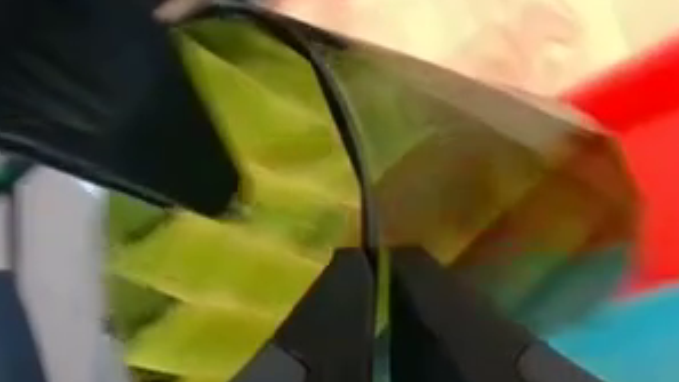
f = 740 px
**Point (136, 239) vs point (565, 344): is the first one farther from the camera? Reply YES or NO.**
NO

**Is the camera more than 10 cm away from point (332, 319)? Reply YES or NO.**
NO

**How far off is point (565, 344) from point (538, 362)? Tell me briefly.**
Straight-line distance, point (538, 362) to point (565, 344): 23.4 cm.

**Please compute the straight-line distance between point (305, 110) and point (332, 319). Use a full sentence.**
A straight line from point (305, 110) to point (332, 319) would be 8.7 cm long.

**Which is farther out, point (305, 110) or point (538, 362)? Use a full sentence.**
In this photo, of point (305, 110) and point (538, 362), the more distant one is point (305, 110).

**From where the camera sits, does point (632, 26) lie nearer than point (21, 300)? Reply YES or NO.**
YES

